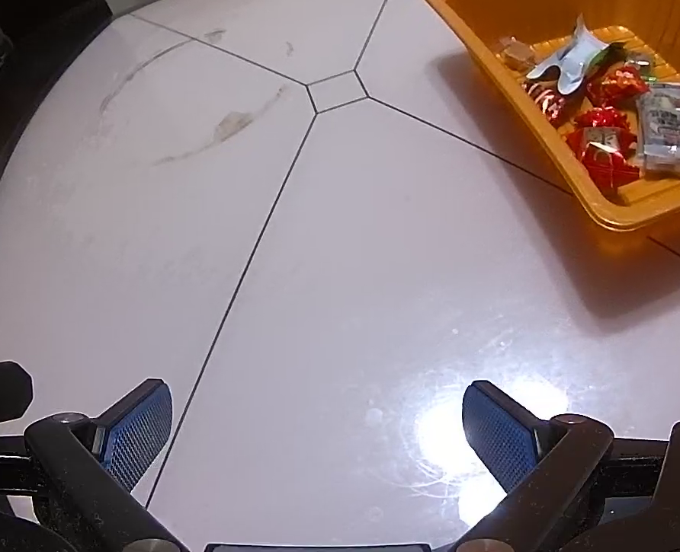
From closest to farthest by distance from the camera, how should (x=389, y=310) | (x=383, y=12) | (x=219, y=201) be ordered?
(x=389, y=310)
(x=219, y=201)
(x=383, y=12)

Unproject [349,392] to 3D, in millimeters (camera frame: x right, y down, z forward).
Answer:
(5, 64, 309)

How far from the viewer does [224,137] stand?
0.465 m

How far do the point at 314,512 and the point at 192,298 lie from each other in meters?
0.167

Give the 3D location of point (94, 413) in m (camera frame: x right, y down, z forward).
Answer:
(-0.156, 0.089, 0.335)

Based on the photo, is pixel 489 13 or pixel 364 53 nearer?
pixel 489 13

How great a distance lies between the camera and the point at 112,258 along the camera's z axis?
16.21 inches

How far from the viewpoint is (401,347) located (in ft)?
1.042

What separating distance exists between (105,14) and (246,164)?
100.80 inches

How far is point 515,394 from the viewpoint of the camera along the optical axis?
0.285m

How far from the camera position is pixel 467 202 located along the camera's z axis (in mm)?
365

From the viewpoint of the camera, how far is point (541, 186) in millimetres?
359

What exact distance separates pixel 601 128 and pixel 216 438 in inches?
12.01

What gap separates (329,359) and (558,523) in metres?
0.261

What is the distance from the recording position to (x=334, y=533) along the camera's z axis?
0.868 feet

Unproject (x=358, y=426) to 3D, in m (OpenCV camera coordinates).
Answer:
(0.010, 0.080, 0.295)

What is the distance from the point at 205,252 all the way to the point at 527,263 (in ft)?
0.713

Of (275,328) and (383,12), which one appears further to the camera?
(383,12)

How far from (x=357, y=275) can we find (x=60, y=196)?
30.5 cm

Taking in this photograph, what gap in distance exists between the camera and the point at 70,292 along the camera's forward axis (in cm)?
40.2

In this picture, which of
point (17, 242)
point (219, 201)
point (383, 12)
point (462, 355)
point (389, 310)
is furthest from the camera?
point (383, 12)

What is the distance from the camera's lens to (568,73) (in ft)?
1.238

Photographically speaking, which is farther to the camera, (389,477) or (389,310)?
(389,310)
